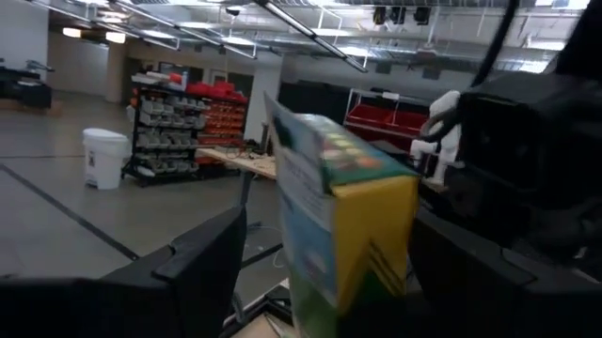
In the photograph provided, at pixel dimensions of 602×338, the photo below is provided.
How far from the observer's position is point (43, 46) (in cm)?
550.2

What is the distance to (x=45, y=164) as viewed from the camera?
3.873 meters

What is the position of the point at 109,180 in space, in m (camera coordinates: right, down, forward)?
(-2.326, 0.102, 3.629)

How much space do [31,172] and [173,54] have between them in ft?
10.387

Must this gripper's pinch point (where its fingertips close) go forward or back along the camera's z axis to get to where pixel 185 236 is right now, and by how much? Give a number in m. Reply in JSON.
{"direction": "back", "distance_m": 0.031}

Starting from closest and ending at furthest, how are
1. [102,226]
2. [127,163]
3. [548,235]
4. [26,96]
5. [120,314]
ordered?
[120,314] < [548,235] < [102,226] < [127,163] < [26,96]

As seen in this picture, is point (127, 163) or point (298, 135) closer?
point (298, 135)

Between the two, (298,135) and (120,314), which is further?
(298,135)

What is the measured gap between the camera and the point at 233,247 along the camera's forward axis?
0.091 metres

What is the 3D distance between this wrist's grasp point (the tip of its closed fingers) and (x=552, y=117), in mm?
108

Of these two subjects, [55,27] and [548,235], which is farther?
[55,27]

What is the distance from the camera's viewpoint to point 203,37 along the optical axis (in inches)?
217.90

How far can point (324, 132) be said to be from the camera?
4.19 inches

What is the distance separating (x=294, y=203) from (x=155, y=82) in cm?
455.3

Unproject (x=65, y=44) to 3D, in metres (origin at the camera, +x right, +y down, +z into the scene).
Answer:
(-4.416, -2.375, 5.592)

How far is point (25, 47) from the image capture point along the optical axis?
531.2 centimetres

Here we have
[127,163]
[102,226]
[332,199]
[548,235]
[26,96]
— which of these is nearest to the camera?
[332,199]

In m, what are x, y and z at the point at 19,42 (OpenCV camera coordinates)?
(-4.939, -2.258, 5.257)

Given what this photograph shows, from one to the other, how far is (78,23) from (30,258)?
523.3 cm

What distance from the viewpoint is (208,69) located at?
5.650 metres

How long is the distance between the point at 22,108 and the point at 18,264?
190.76 inches

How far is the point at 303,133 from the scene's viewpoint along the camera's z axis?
0.324ft

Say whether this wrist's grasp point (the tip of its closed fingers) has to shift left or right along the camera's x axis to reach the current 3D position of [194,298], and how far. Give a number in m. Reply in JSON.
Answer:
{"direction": "left", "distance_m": 0.034}

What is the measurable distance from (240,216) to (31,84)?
7264 mm

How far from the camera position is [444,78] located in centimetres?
451.1

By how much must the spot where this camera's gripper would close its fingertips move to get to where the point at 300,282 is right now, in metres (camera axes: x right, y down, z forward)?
(-0.011, 0.023, 0.006)

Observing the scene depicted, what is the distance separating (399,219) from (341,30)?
197.09 inches
